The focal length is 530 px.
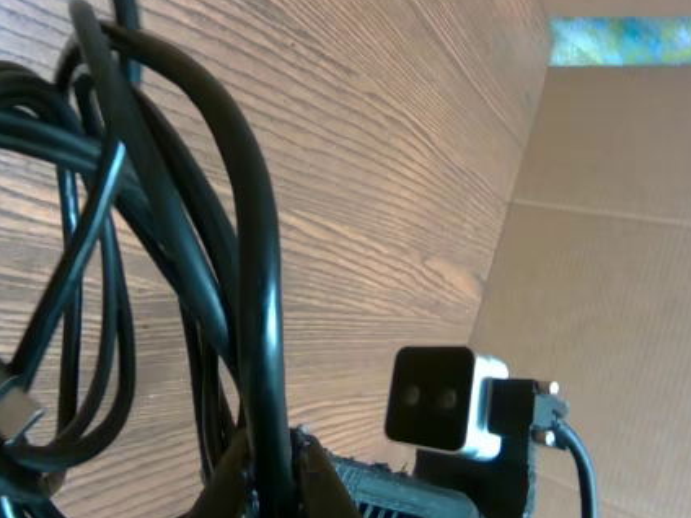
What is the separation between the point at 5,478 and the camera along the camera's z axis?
91 millimetres

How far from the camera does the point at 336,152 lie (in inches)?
17.11

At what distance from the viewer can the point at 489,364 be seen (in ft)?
0.70

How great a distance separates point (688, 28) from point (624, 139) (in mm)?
154

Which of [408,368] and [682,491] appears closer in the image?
[408,368]

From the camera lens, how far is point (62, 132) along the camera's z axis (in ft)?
0.35

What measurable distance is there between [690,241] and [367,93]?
1.746 feet

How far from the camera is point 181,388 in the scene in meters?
0.35

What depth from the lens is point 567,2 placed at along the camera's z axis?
29.87 inches

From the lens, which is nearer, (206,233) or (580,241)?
(206,233)

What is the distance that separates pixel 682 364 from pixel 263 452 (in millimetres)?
794

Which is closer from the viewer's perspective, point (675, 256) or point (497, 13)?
point (497, 13)

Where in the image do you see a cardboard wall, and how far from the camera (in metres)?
[675, 271], 0.746 metres

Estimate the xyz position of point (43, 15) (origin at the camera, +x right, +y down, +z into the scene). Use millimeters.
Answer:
(-133, -107, 220)

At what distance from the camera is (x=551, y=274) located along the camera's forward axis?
2.688ft

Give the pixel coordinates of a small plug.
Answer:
(8, 409)

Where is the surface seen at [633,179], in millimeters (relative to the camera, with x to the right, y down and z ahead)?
(397, -110, 787)

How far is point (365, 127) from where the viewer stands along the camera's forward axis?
0.46 meters

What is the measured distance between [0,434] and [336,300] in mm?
403
